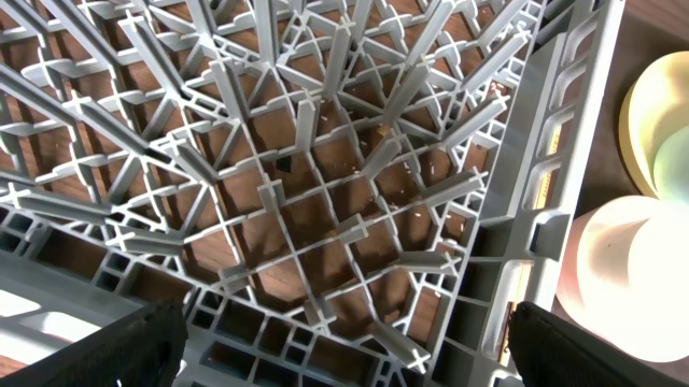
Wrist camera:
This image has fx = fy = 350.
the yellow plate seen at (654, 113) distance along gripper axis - 25.9 cm.
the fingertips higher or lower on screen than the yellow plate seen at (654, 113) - Lower.
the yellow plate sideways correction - 29.2 cm to the right.
